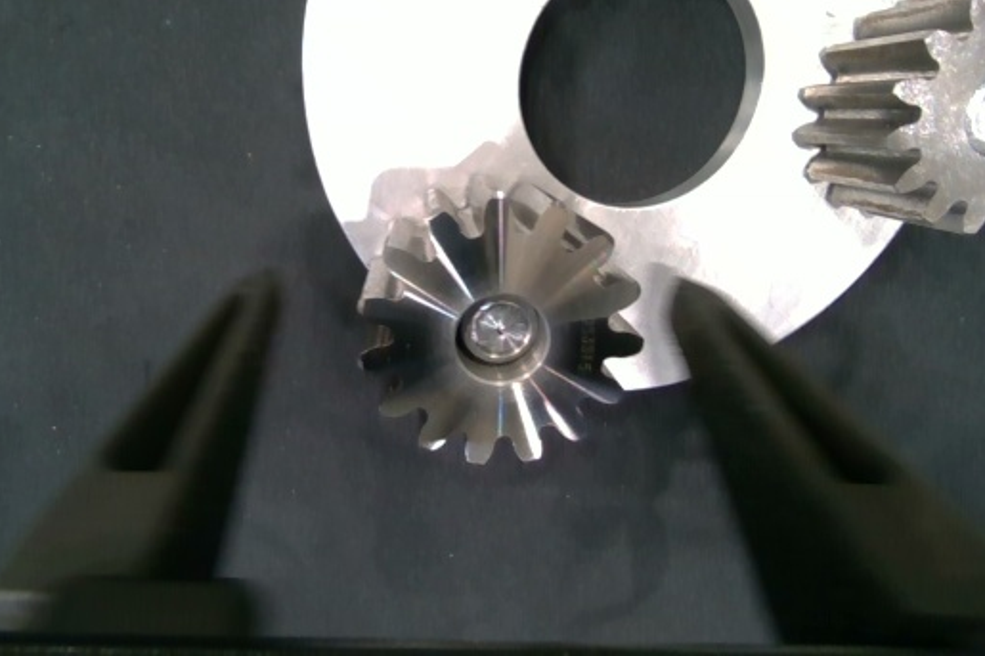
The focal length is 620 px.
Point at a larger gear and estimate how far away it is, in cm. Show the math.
Location: (494, 343)
Edges: (492, 199), (508, 438)
Size in the image = sqrt((508 - 492)**2 + (438 - 199)**2) = 240 px
True size ~ 4.4 cm
Depth = focal length * true size / size in the image = 620 * 4.4 / 240 = 11.4 cm
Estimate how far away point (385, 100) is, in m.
0.129
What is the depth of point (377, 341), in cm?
11.9
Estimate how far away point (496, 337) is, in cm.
11.2
